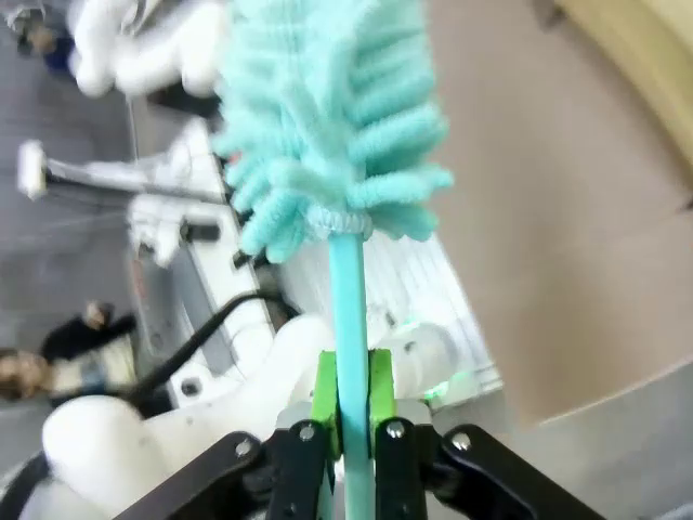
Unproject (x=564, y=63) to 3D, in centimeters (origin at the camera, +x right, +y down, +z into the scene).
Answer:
(37.3, -35.1, 53.5)

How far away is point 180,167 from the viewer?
1211 mm

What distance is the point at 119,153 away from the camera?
3342mm

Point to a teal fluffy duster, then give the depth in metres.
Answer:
[330,120], 0.120 metres

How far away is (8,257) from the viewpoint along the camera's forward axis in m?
2.31

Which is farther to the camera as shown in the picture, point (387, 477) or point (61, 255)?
point (61, 255)

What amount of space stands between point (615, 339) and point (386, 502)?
57.7 centimetres

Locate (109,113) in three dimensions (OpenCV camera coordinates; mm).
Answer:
(-2441, -1599, 3313)

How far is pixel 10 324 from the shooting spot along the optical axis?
2212 millimetres

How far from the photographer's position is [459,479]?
0.327 ft

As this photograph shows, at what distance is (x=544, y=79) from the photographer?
56.0cm

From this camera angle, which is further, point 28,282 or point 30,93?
point 30,93

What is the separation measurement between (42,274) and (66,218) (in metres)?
0.52

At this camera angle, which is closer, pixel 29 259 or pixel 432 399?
pixel 432 399

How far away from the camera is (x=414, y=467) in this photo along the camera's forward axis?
0.325 feet

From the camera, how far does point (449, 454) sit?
0.336 ft

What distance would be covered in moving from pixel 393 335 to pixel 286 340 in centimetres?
35.3

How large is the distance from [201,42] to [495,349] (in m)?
0.87
